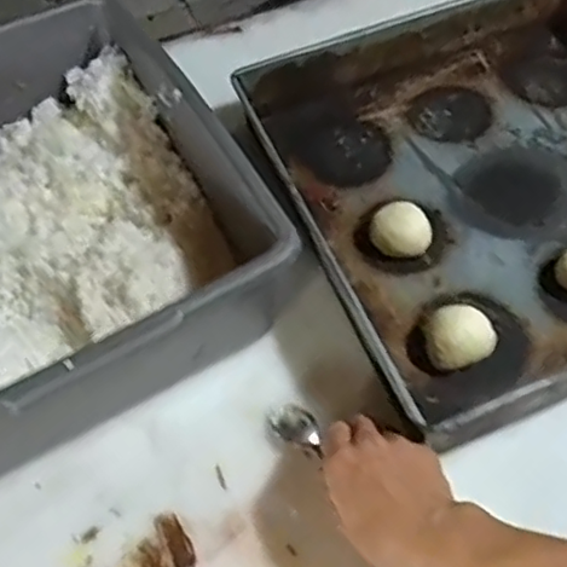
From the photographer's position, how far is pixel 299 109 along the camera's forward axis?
29.01 inches

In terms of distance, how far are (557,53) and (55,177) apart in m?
0.536

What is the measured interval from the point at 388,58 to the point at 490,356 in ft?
1.131

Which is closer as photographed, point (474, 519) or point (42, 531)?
point (474, 519)

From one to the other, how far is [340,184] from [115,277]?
0.231 meters

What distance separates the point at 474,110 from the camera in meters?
0.731

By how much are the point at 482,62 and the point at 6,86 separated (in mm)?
486

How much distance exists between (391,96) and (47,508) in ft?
1.650

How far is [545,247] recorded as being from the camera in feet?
2.058

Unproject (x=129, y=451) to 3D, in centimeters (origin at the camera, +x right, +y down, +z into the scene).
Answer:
(-11.2, 12.3, 56.4)

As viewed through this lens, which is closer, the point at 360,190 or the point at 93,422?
the point at 93,422

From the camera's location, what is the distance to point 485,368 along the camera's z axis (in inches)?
22.56

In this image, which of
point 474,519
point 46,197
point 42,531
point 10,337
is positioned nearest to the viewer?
point 474,519

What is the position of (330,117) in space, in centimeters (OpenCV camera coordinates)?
(4.8, -16.8, 73.2)

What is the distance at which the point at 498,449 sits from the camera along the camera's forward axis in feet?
1.706

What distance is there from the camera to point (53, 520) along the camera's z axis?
54.2cm

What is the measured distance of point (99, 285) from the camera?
599mm

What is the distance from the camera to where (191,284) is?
0.600 m

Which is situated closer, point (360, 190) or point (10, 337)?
point (10, 337)

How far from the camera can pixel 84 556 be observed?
0.525 m

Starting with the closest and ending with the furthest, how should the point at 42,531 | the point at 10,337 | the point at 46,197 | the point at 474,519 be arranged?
the point at 474,519, the point at 42,531, the point at 10,337, the point at 46,197

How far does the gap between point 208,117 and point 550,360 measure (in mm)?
332

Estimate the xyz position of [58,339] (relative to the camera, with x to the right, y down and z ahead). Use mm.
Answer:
(-178, 43, 609)
